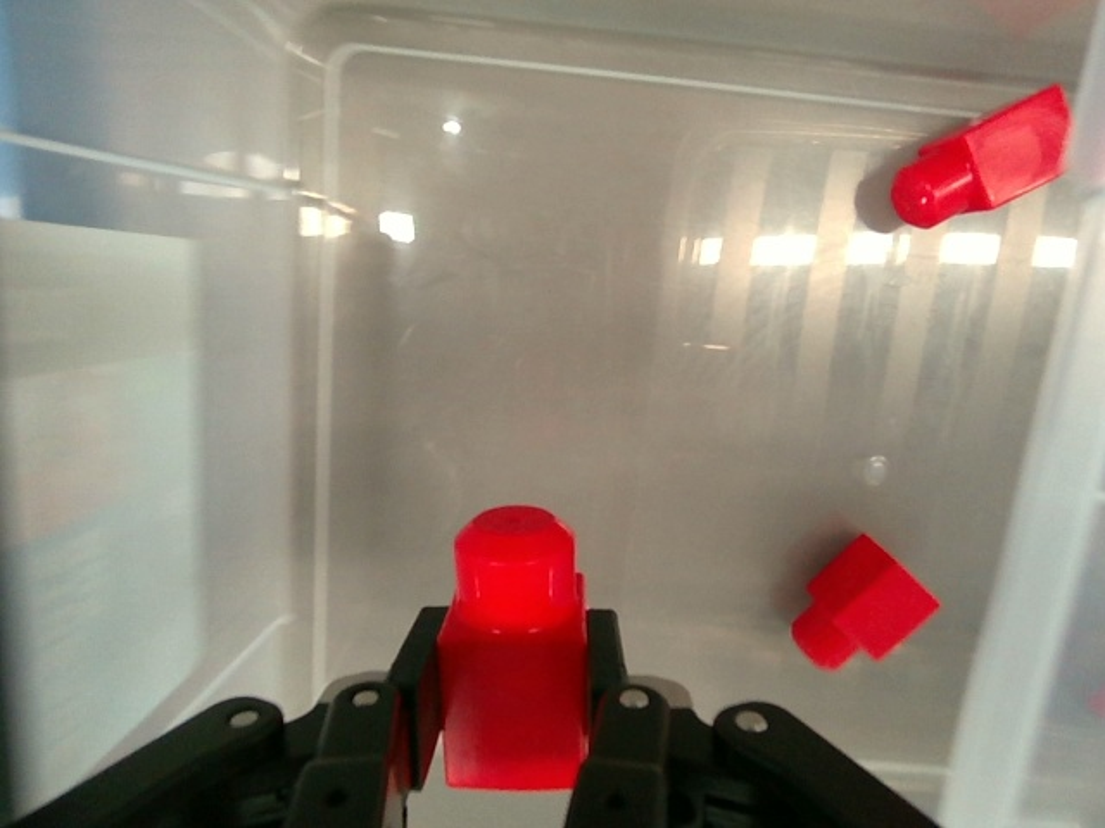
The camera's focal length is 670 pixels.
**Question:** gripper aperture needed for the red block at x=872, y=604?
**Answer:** 2 in

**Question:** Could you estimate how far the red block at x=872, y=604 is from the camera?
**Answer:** 11 in

